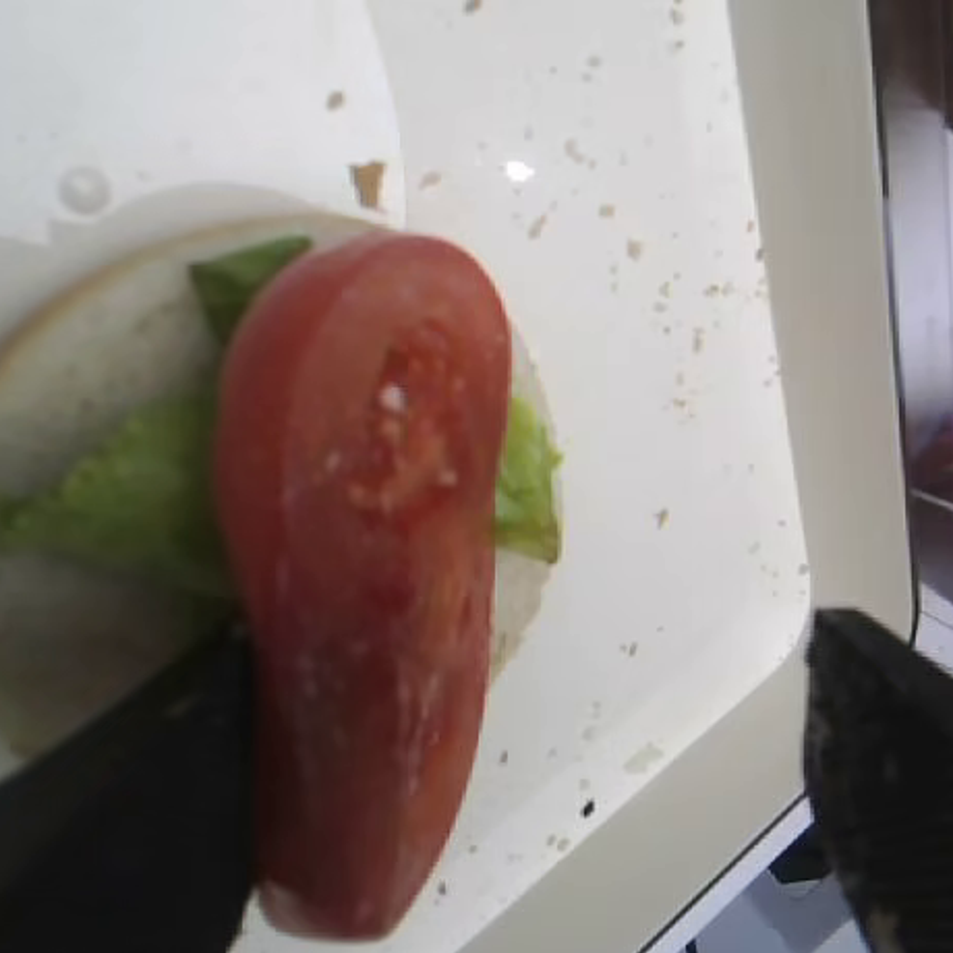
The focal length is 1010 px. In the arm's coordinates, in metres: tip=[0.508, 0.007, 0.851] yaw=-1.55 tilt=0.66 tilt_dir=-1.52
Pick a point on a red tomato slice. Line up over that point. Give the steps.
Red tomato slice: at (363, 413)
Where the gripper would land: (482, 635)
Gap right in the picture: about -0.015 m
Gap up in the picture: about 0.033 m
Picture right, in the arm's axes = (cos(yaw), sin(yaw)) = (cos(-1.55), sin(-1.55)) = (0.021, -1.000)
Picture up, in the arm's axes = (-sin(yaw), cos(yaw)) = (1.000, 0.021)
Move = gap right * picture right + gap up * picture up = -0.015 * (0.021, -1.000) + 0.033 * (1.000, 0.021) = (0.033, 0.016) m
Goal = tip + move = (0.508, 0.007) + (0.033, 0.016) = (0.541, 0.023) m
Distance to move = sqrt(0.033^2 + 0.016^2) = 0.037 m
Lined up before moving (within 0.02 m)? 0.037 >= 0.02, so no
